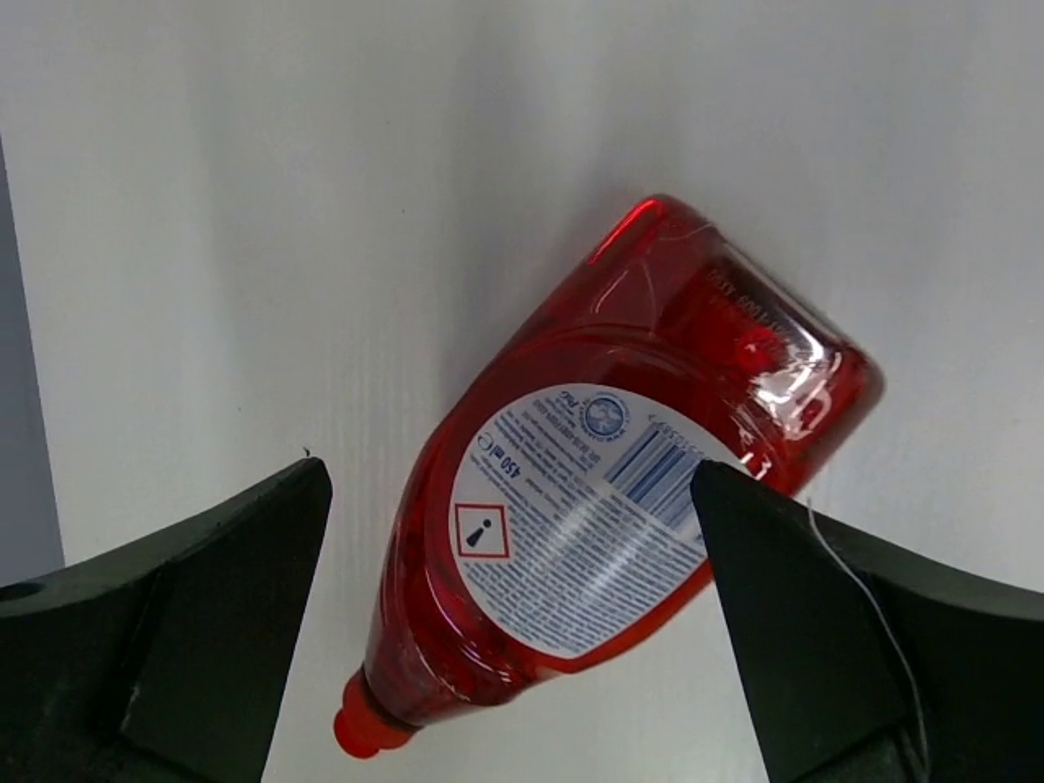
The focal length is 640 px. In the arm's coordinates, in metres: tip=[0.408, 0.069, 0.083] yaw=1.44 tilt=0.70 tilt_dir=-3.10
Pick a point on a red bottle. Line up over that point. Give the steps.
Red bottle: pixel (545, 547)
Spot straight below the gripper: (530, 452)
Error right in the image ≈ 0.004 m
Error up in the image ≈ -0.029 m
Image right, in the arm's axes = (cos(yaw), sin(yaw)) = (cos(1.44), sin(1.44)) = (0.130, 0.991)
Image up, in the arm's axes = (-sin(yaw), cos(yaw)) = (-0.991, 0.130)
Move = error right · image right + error up · image up = 0.004 · (0.130, 0.991) + (-0.029) · (-0.991, 0.130) = (0.029, 0.000) m
Goal = tip + move = (0.408, 0.069) + (0.029, 0.000) = (0.437, 0.069) m
Distance to move = √(0.029² + 0.000²) = 0.029 m
Already lined up (within 0.02 m)? 0.029 ≥ 0.02, so no
